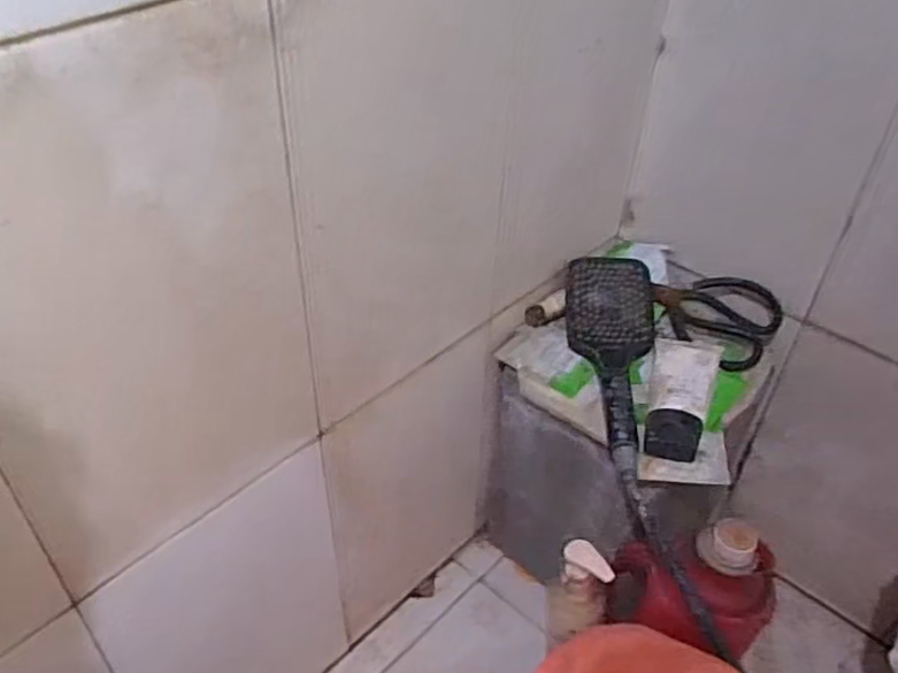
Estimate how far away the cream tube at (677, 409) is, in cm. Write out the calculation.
Opposite edges: (690, 342), (671, 462)
Real size: about 12.8 cm
Apparent size = sqrt((690 - 671)^2 + (462 - 342)^2) = 121 px
Focal length: about 780 px
Distance = focal length * real size / apparent size = 780 * 12.8 / 121 = 82.5 cm
